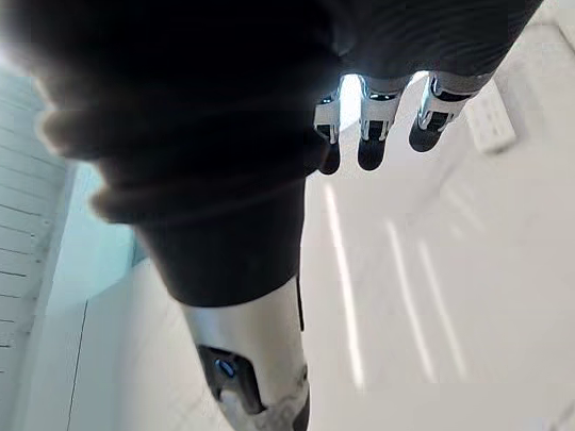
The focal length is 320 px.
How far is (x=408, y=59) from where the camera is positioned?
6.9 centimetres

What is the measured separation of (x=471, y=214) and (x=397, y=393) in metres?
0.392

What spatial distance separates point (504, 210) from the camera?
59.9 cm

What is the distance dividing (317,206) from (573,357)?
0.620 metres

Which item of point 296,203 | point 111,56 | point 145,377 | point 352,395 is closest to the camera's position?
point 111,56

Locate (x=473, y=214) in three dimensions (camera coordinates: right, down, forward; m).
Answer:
(0.370, -0.002, 0.634)

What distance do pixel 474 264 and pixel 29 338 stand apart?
1888mm

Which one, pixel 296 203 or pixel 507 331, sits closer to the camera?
pixel 296 203

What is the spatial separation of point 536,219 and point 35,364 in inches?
73.36

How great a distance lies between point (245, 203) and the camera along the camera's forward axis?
55 mm

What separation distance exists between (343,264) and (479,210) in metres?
0.322

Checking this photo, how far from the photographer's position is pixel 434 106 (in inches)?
5.70

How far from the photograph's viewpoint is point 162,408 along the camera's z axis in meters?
1.041

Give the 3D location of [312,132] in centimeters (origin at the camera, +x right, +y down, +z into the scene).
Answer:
(0.5, -1.5, 6.1)

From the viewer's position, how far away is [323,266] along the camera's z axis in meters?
0.839

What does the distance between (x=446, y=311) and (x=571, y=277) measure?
0.671 ft

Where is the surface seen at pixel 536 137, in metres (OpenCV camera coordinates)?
(0.464, -0.144, 0.602)

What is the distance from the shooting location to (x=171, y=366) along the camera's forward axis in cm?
107.2

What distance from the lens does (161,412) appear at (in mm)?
1039

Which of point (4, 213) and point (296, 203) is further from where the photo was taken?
point (4, 213)

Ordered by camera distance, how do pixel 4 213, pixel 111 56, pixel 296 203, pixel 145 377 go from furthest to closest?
pixel 4 213, pixel 145 377, pixel 296 203, pixel 111 56

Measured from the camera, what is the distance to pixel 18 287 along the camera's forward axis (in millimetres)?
1539

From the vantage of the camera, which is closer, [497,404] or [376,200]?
[497,404]
